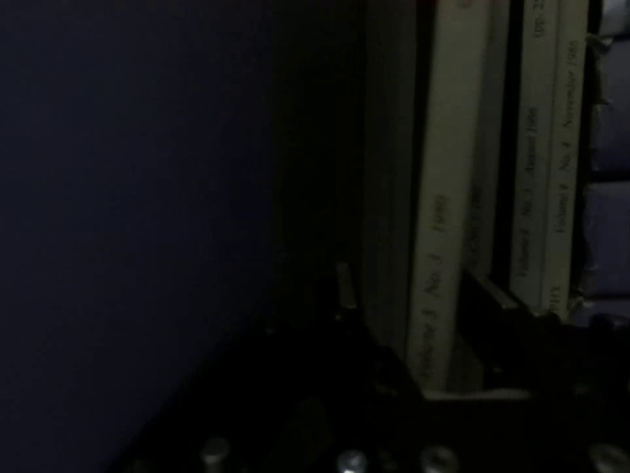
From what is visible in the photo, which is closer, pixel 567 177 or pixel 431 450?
pixel 431 450

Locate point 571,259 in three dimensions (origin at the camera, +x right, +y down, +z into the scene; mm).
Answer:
(89, 8, 155)

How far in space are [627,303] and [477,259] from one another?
51 mm

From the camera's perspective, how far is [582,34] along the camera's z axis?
14.2cm

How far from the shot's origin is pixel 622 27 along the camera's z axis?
0.455ft

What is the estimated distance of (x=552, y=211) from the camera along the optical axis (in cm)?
15.3

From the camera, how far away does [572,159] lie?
15.0 centimetres

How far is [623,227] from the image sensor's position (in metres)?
0.147

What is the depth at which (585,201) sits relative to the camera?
0.150 m

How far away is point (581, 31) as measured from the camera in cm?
14.2

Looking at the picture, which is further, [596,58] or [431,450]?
[596,58]

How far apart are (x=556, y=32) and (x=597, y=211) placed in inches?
2.34

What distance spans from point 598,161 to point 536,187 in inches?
0.79

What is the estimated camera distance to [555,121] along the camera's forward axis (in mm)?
147

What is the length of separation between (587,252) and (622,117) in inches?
1.75

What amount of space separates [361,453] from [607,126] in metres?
0.129

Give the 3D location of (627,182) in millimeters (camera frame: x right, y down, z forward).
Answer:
(102, -17, 145)

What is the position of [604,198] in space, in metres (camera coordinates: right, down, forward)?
(0.095, -0.012, 0.147)

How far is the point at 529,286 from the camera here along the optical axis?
0.157 m

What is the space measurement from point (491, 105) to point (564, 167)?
32 millimetres
